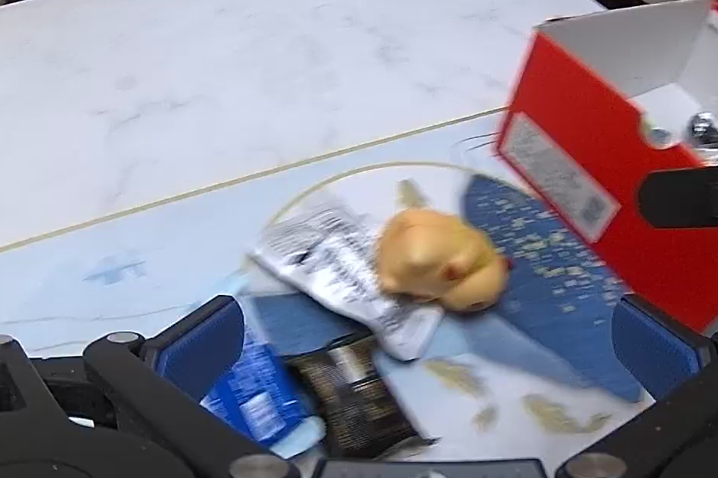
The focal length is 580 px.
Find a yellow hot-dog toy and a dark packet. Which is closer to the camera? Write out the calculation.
Yellow hot-dog toy: pixel (438, 258), depth ≈ 28.0 cm
Dark packet: pixel (354, 400), depth ≈ 23.8 cm
Comparison: 23.8 < 28.0
Closer to the camera: dark packet
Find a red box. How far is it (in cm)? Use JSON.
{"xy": [595, 174], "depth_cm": 35.6}
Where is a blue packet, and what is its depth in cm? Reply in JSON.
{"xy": [254, 396], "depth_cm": 23.2}
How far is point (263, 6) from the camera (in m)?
0.510
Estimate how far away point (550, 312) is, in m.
0.333
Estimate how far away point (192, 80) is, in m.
0.415
